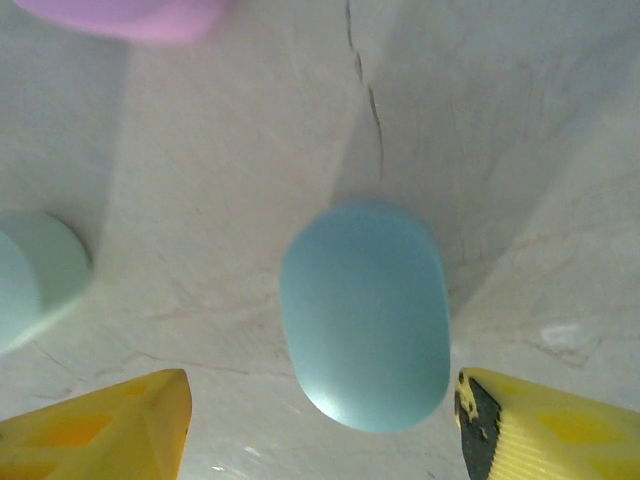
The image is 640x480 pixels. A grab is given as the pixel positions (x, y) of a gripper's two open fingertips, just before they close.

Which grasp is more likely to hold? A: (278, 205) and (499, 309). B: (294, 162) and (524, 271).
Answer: A

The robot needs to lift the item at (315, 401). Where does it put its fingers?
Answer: [[265, 295], [489, 305]]

